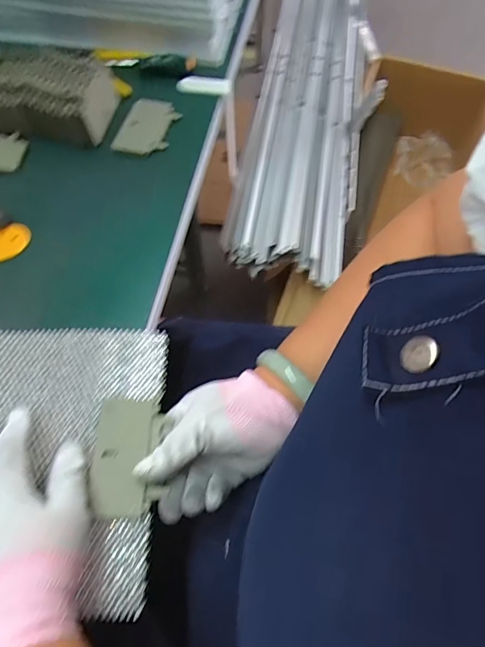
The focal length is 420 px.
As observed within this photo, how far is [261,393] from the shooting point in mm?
305

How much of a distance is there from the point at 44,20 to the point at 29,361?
0.475 meters

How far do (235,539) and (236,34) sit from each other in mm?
616

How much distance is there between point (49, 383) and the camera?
34.1 cm

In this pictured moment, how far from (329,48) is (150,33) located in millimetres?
423

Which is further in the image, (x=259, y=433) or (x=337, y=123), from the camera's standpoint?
(x=337, y=123)

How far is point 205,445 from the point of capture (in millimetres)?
300

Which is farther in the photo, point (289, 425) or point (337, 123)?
point (337, 123)

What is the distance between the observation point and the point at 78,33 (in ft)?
1.815

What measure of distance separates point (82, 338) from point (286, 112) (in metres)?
0.558

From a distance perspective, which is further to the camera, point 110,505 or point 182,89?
point 182,89

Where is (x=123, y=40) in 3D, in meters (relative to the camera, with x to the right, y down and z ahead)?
(-0.156, -0.371, 0.550)

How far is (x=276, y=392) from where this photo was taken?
0.306m

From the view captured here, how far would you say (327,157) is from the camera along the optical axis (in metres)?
0.701

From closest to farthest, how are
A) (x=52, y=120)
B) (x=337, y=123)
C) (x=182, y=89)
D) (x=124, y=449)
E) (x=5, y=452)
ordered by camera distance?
(x=5, y=452), (x=124, y=449), (x=52, y=120), (x=182, y=89), (x=337, y=123)

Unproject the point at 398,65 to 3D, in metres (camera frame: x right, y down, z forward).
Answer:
(0.320, -0.526, 0.857)

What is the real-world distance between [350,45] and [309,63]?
0.138 metres

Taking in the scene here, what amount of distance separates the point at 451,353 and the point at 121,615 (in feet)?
0.853

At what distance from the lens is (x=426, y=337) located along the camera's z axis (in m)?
0.170

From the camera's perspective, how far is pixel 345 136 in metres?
0.720

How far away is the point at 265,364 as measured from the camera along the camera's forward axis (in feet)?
1.058

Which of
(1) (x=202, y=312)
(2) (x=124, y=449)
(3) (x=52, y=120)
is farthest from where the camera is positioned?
(1) (x=202, y=312)

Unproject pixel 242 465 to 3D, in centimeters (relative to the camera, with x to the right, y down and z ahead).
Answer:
(0.0, 10.9, 32.2)
